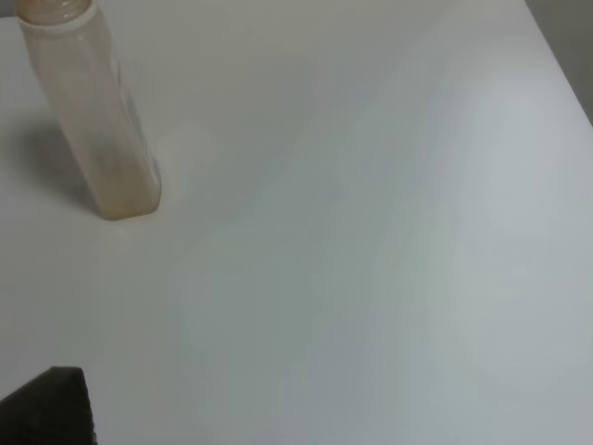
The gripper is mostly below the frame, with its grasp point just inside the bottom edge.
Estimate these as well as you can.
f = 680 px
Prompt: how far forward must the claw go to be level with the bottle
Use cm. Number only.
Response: 30.5

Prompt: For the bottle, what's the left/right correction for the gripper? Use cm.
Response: left 14.6

